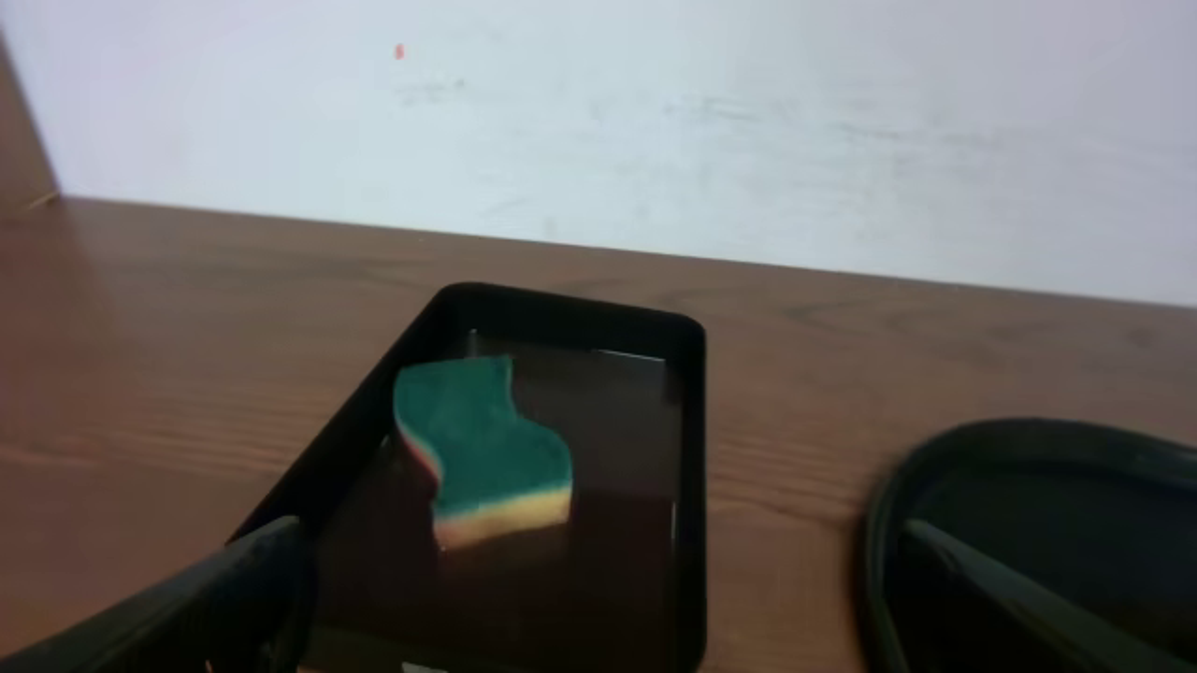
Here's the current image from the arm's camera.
Measured from the camera, what are the coordinates of the green sponge along x right, y down, z forward? Please use millimetres. Answer: (-55, 59, 302)
